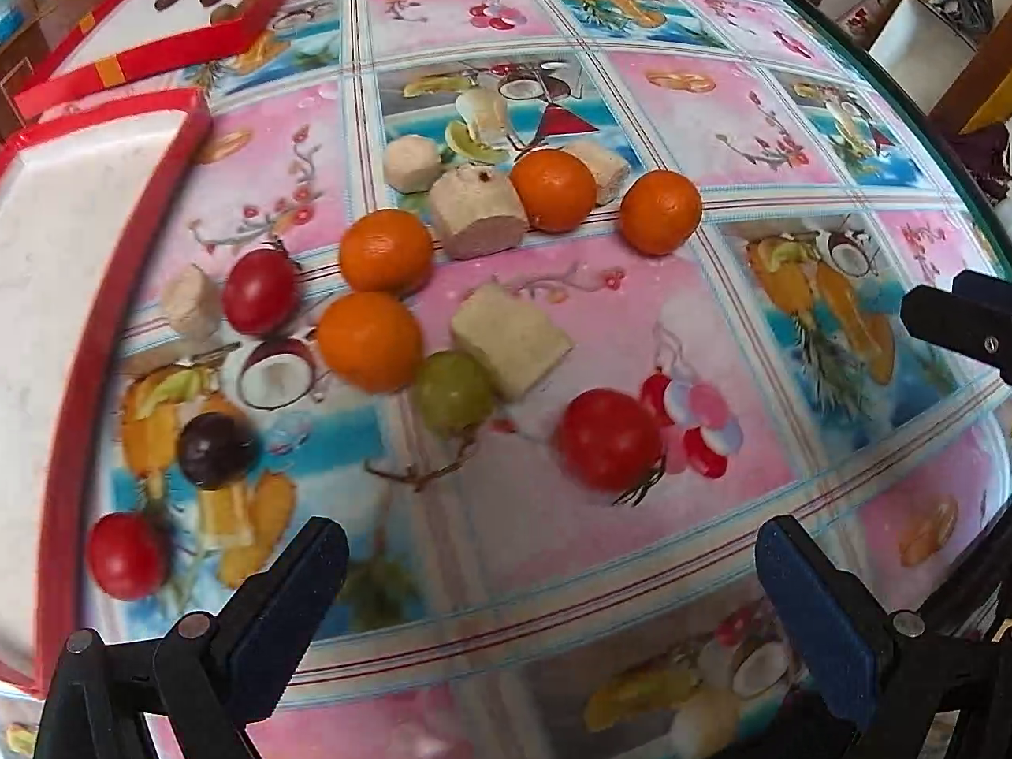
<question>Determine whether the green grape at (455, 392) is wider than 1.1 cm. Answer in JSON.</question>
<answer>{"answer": true}</answer>
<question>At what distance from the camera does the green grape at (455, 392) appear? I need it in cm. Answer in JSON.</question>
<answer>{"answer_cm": 14.8}</answer>
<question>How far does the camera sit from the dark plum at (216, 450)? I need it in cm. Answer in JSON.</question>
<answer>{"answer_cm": 12.9}</answer>
